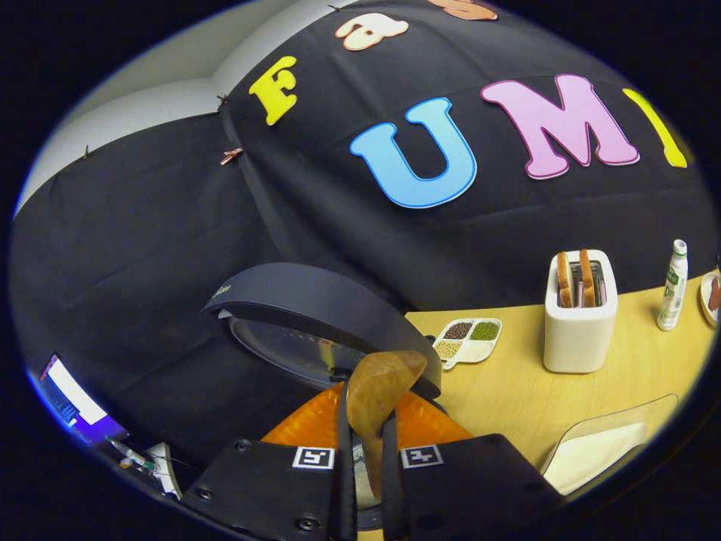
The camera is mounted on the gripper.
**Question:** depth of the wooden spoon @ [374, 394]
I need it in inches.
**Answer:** approx. 3.6in

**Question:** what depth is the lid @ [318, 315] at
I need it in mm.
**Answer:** approx. 134mm

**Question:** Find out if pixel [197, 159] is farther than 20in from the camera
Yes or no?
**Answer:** yes

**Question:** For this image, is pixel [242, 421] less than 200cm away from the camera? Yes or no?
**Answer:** yes

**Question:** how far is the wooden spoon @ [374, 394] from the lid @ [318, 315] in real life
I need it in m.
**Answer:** approx. 0.061m

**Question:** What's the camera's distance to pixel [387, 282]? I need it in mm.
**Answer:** approx. 797mm

